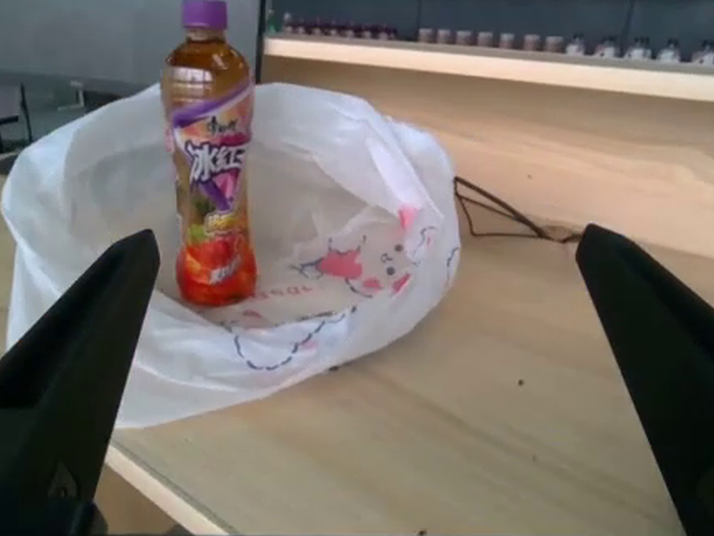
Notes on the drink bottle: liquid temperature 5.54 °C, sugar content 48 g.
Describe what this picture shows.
A gripper's two black fingers frame a light wooden surface with a drink bottle standing in an open white plastic bag, and a shelf with a row of small items is behind.
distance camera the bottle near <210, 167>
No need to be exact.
approx. 0.37 m
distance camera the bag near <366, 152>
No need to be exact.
approx. 0.46 m
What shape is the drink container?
It is a tall, roughly cylindrical bottle that narrows towards the top.
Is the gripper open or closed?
It is open.
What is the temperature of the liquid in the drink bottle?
5.54 °C
